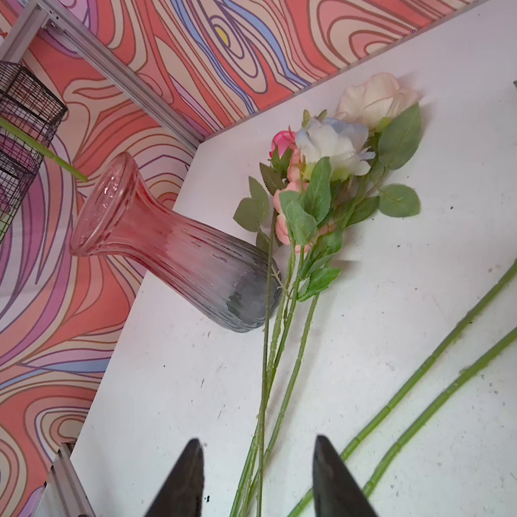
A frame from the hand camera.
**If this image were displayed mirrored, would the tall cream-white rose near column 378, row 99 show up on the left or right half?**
left

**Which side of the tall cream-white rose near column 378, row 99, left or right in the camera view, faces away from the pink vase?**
right

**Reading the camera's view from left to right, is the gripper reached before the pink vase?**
no

